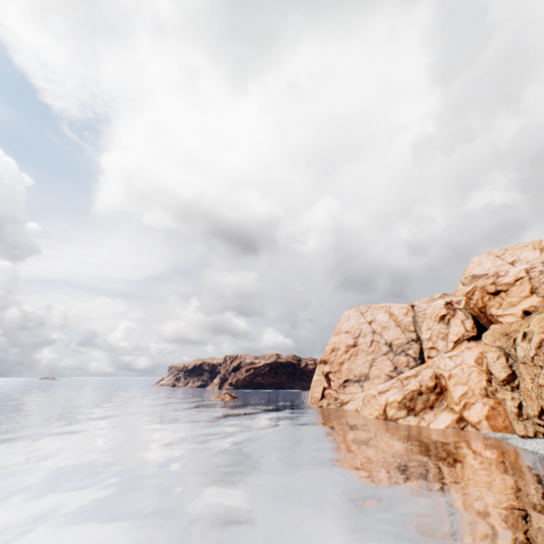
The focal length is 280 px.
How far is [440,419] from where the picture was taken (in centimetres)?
4155

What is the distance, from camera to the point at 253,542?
13.5 m

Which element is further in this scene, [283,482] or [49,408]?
[49,408]

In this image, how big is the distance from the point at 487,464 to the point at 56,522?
32.8 meters

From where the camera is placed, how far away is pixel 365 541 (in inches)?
533

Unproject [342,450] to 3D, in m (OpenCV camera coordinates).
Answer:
(7.44, 18.85, 29.21)

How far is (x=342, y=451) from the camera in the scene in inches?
1138

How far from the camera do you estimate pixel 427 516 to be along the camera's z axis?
15.9 m

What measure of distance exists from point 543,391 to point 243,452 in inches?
1301

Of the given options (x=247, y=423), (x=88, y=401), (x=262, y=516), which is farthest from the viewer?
(x=88, y=401)

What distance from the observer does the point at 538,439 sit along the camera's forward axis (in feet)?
101

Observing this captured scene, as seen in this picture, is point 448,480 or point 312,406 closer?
point 448,480

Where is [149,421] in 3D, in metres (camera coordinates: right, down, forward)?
(-20.08, 24.68, 45.73)

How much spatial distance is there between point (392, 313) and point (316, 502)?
68.2m

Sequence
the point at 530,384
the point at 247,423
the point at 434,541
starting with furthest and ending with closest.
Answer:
the point at 247,423, the point at 530,384, the point at 434,541

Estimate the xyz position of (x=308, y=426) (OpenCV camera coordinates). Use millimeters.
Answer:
(5550, 23374, 41968)

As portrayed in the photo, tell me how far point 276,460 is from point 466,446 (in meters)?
21.8

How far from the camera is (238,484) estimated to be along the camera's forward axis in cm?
2035

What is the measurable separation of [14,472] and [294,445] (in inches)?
994

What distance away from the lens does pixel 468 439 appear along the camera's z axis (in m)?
34.1

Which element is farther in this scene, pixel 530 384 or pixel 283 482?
pixel 530 384

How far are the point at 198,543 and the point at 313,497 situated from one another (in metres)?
8.13

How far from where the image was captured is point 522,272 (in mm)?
50686
